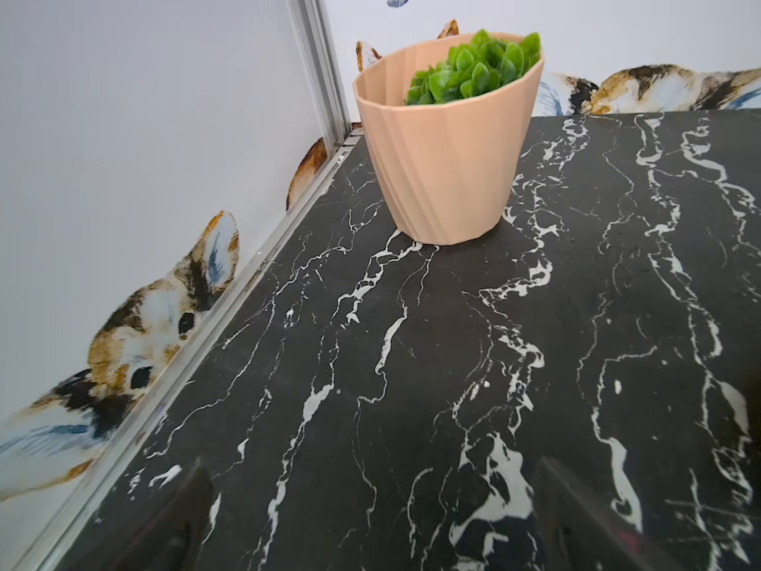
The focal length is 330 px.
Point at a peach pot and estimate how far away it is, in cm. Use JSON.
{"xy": [443, 151], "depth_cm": 21.8}
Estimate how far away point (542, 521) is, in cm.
9.3
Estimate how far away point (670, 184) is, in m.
0.300
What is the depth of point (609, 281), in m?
0.245
